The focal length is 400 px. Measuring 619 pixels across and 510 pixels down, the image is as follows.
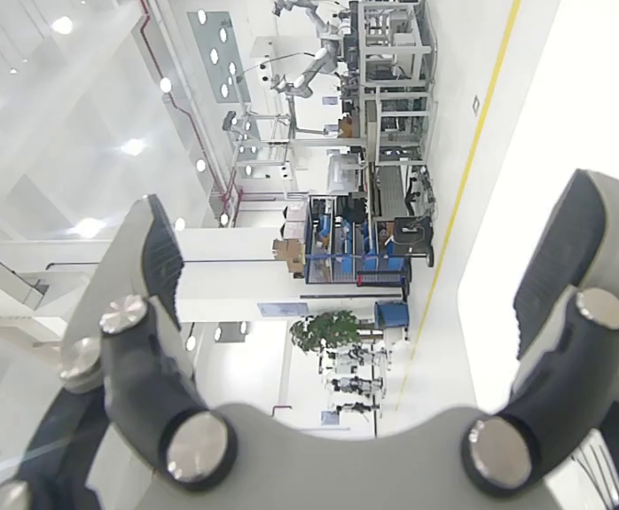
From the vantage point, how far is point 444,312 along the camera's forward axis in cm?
400.6

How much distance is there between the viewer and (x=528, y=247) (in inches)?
21.98

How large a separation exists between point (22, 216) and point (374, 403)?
5.730m

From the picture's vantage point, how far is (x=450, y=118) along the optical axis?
3.401m

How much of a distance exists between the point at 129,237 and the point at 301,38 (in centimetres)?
652.9

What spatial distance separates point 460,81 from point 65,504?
137.43 inches

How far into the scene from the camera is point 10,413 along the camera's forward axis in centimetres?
522.7

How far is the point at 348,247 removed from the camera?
5.882m

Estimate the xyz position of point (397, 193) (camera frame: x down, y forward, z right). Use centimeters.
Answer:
(-77.5, 467.6, 108.6)

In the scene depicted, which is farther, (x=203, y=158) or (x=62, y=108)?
(x=203, y=158)

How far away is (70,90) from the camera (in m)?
4.288

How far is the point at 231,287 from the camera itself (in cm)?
633.9

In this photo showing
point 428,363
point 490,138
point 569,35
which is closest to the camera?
point 569,35

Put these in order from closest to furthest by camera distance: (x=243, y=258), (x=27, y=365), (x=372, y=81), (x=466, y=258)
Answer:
(x=466, y=258) → (x=372, y=81) → (x=27, y=365) → (x=243, y=258)

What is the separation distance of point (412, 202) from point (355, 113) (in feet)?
4.340

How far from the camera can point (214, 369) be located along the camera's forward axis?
8044 millimetres

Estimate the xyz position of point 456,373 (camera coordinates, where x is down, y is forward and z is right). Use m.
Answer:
(0.999, 3.662, 1.320)

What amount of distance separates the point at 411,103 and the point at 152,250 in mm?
4576

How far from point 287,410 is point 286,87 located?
5.692 m

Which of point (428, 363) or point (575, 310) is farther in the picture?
point (428, 363)

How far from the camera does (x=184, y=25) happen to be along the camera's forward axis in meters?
6.164

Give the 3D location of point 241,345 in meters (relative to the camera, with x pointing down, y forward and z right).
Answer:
(1.520, 7.935, -1.173)

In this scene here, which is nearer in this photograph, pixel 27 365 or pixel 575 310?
pixel 575 310
